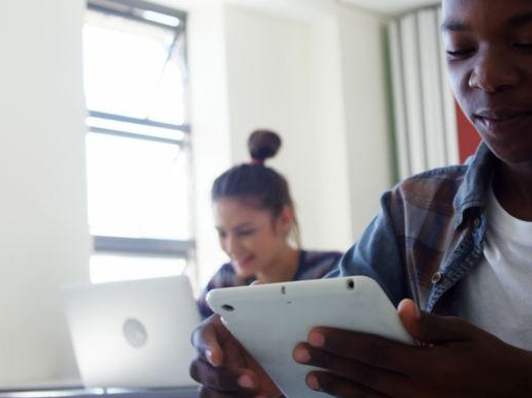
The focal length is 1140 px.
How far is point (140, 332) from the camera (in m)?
3.010
